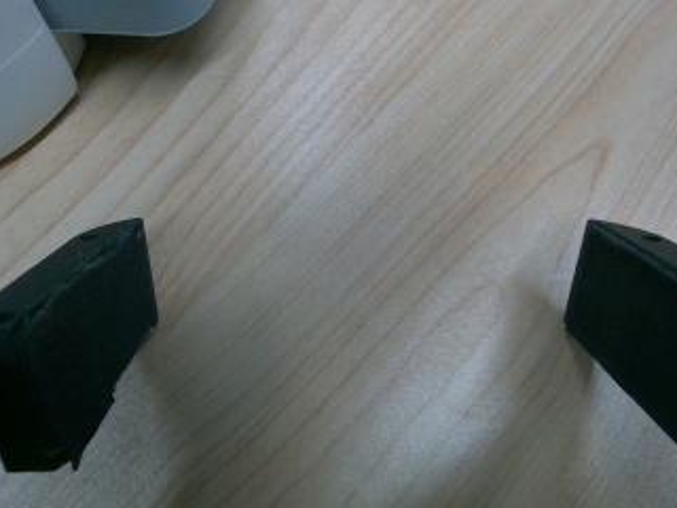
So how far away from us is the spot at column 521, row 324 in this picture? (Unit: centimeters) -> 10.0 cm
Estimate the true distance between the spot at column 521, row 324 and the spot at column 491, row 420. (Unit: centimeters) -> 2.1 cm
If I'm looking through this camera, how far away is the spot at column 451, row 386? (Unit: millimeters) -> 94 mm
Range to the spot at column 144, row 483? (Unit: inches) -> 3.3 in
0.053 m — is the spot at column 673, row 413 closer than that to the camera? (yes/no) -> No
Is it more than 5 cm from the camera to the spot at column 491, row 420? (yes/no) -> Yes
